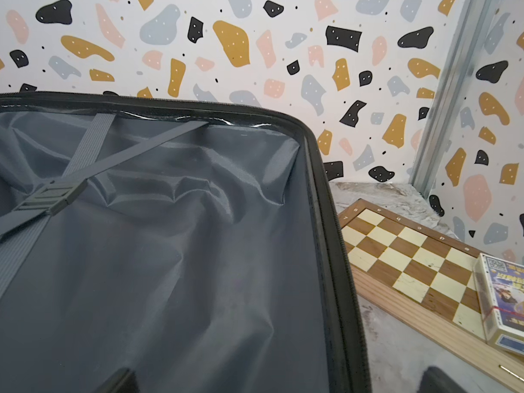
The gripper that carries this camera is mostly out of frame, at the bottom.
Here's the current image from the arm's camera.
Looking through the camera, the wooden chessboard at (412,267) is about 0.28 m away.
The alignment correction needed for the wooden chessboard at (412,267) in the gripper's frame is 0.12 m to the right and 0.07 m down.
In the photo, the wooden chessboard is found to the right of the gripper.
